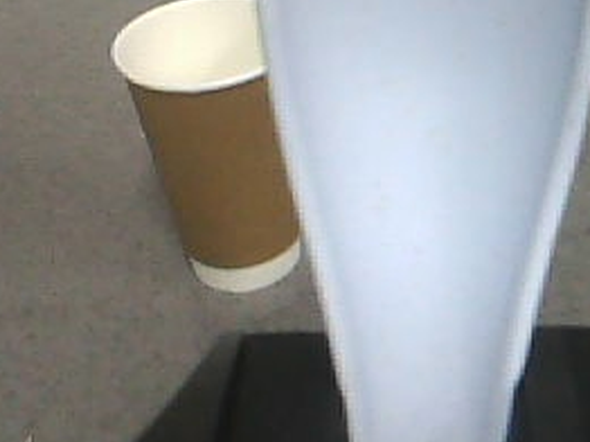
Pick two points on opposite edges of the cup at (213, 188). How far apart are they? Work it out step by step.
Physical span ≈ 15.0 cm
Opposite edges: (178, 0), (233, 292)
Span in pixels = √((233 − 178)² + (292 − 0)²) = 297 px
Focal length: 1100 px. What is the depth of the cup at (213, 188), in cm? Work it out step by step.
Distance from the camera = focal length × physical span ÷ span in pixels = 1100 × 15.0 ÷ 297 = 55.6 cm
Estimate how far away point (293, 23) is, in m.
0.121
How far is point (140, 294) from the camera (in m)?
0.569
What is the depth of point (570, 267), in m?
0.568
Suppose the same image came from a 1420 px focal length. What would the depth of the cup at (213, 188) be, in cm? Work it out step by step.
Distance from the camera = focal length × physical span ÷ span in pixels = 1420 × 15.0 ÷ 297 = 71.7 cm
